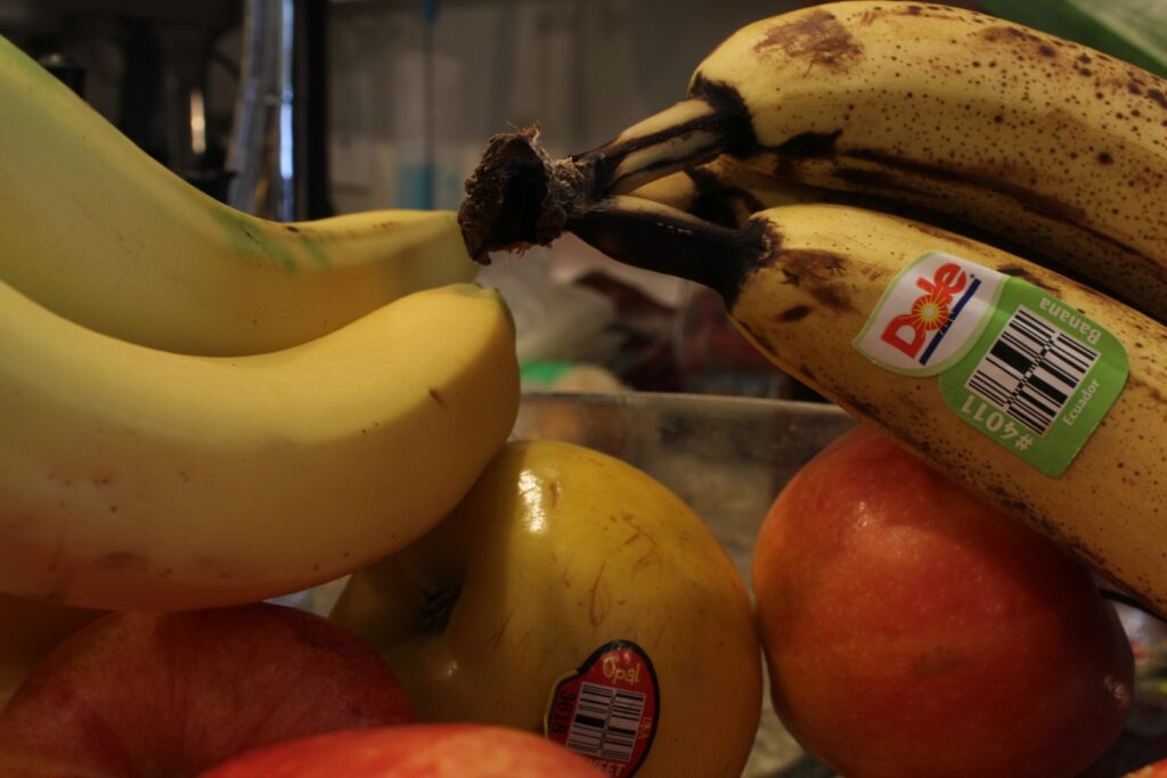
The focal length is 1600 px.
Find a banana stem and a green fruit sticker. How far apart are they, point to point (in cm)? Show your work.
Banana stem: pixel (587, 179), depth ≈ 23.7 cm
Green fruit sticker: pixel (1000, 354), depth ≈ 23.1 cm
Offset across the image ≈ 6.5 cm
Depth offset = 23.7 - 23.1 = 0.6 cm
Total distance = √(offset across the image² + depth offset²) = √(6.5² + 0.6²) = 6.5 cm
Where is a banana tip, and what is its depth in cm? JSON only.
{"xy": [516, 196], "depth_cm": 23.1}
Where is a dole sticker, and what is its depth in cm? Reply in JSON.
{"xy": [930, 314], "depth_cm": 23.2}
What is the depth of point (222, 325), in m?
0.23
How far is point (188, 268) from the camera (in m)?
0.22
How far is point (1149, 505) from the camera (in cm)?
22.9
